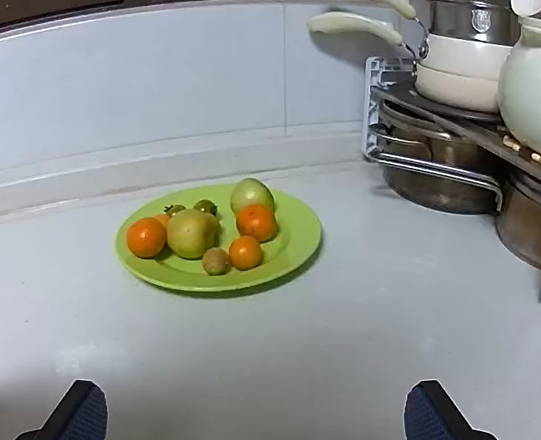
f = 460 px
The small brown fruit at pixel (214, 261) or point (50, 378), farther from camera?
small brown fruit at pixel (214, 261)
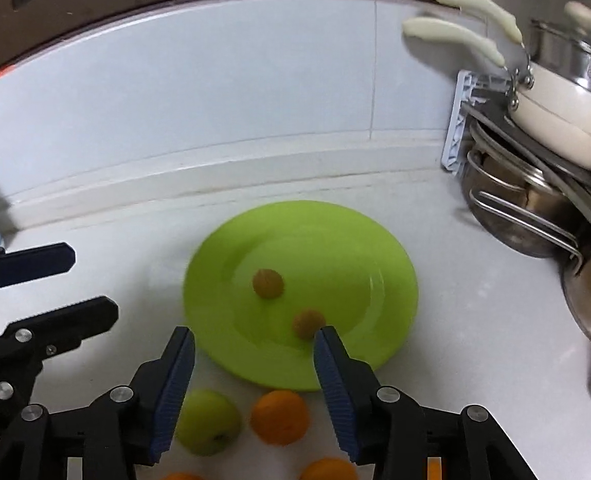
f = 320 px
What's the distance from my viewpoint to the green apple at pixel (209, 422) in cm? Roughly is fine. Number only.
17
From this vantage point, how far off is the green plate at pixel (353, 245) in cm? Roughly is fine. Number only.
33
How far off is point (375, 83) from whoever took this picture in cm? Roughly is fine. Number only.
37
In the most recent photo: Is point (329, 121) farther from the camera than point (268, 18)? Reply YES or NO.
YES
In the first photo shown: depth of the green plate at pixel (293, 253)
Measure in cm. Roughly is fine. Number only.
45
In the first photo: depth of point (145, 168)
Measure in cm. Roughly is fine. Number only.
62
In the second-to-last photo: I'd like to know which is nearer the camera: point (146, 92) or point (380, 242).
point (380, 242)
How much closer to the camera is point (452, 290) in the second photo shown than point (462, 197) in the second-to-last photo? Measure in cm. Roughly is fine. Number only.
24
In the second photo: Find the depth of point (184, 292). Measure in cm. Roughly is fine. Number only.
28
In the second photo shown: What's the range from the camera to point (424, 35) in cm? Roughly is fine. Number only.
30
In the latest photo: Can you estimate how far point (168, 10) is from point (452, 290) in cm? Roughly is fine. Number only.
44
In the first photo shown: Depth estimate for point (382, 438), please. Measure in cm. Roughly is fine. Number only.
27
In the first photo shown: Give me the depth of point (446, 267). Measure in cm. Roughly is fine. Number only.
45
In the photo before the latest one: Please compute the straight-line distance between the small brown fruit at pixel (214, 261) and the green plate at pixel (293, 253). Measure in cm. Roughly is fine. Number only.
8
